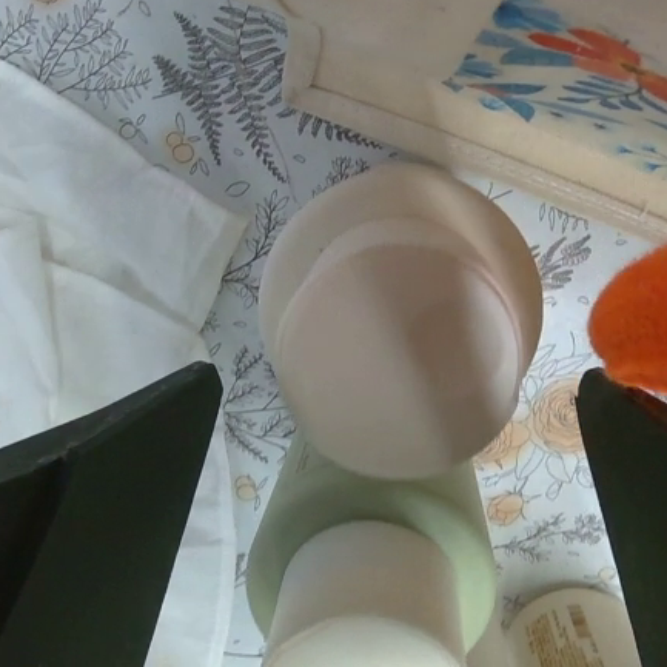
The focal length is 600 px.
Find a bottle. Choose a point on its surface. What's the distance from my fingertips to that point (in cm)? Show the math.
Where the fingertips would meet: at (390, 381), depth ~ 14.9 cm
Bottle: at (376, 559), depth ~ 13.7 cm
Ahead = object depth - fingertip depth = 13.7 - 14.9 = -1.2 cm
Right of the fingertips ~ -0.3 cm
Down from the fingertips ~ 4.0 cm
Straight-line distance = sqrt(ahead**2 + right**2 + down**2) = sqrt((-1.2)**2 + (-0.3)**2 + 4.0**2) = 4.2 cm
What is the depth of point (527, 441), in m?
0.284
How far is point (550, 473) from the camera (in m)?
0.288
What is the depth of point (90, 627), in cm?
9.3
